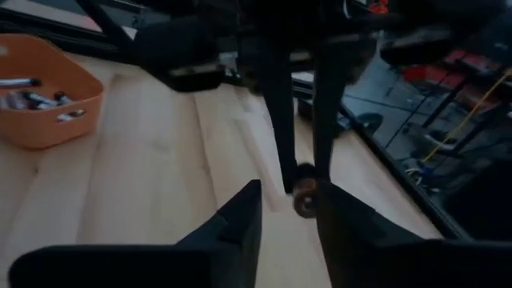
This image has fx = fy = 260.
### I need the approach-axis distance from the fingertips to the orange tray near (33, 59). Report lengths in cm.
26.3

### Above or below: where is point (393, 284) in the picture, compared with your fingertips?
Below.

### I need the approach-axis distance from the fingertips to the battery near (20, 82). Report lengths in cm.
24.7

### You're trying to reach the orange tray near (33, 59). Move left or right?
left

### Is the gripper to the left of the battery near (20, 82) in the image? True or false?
False.

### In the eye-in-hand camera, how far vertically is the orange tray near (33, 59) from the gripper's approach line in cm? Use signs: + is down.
-4.2

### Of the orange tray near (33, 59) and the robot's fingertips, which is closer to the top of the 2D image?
The orange tray near (33, 59).

